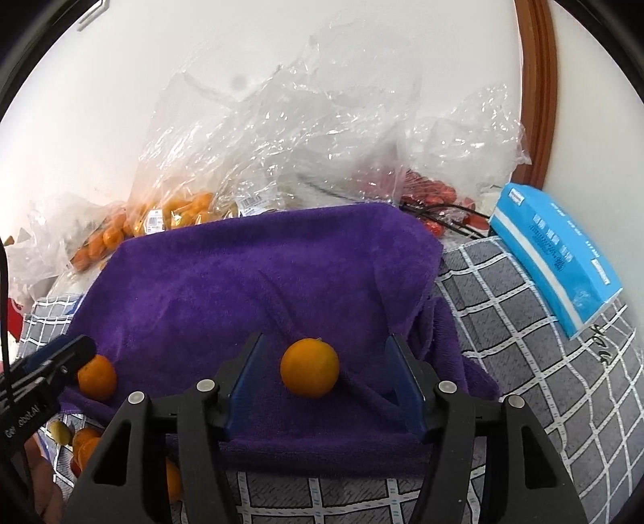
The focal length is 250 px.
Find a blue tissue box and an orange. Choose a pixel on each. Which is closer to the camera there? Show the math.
Blue tissue box: pixel (528, 222), depth ~ 16.9 cm
Orange: pixel (309, 366), depth ~ 12.5 cm
Depths: 12.5 < 16.9
Answer: orange
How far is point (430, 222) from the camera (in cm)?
24.0
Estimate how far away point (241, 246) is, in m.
0.242
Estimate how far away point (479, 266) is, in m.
0.198
